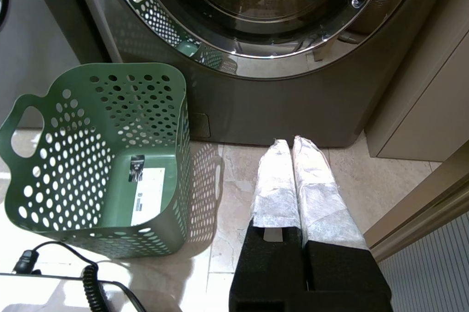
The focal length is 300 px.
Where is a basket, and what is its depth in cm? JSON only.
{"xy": [98, 190], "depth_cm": 75.1}
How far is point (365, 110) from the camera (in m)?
0.787
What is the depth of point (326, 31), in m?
0.582
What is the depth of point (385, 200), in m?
0.870
